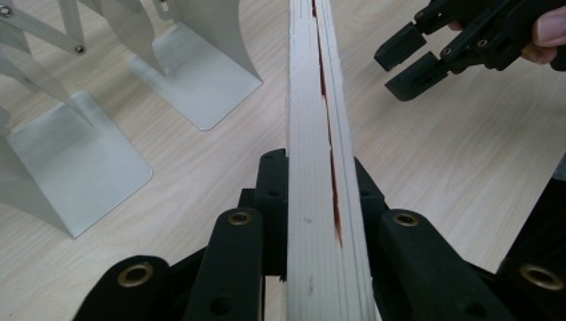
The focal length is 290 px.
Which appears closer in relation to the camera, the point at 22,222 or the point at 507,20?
the point at 507,20

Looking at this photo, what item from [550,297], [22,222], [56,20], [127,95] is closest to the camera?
[550,297]

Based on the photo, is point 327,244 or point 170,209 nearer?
point 327,244

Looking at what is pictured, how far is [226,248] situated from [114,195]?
0.242 m

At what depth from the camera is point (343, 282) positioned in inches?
2.48

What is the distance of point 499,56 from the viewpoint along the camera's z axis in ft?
0.610

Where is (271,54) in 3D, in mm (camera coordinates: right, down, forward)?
(-13, -121, 330)

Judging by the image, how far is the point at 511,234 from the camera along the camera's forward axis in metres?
0.250

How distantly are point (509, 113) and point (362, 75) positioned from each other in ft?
0.513

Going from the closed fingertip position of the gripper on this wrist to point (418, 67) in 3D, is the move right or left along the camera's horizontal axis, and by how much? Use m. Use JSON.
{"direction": "right", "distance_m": 0.091}

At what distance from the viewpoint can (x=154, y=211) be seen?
255mm

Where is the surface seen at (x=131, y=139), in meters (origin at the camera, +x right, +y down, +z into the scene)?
(-0.149, -0.021, 0.284)

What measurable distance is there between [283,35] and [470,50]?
0.209 metres

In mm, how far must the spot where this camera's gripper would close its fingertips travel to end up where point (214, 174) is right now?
173

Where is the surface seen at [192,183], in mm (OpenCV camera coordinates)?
(-83, 21, 266)

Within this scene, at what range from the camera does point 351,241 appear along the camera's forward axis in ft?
0.225

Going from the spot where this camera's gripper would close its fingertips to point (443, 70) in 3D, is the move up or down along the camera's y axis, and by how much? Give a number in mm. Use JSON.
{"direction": "up", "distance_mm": 74}

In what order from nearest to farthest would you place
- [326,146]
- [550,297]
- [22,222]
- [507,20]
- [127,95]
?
[550,297], [326,146], [507,20], [22,222], [127,95]

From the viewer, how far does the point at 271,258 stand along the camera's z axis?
7.9cm

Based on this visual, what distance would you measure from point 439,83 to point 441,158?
9.2cm

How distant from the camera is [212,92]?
1.006ft

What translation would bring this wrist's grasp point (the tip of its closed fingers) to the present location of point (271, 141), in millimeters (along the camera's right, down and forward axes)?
(-21, -27, 172)

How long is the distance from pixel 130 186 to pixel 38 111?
5.51 inches

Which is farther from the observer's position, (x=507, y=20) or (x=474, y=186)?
(x=474, y=186)

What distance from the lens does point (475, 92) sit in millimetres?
310

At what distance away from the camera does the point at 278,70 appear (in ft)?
1.053
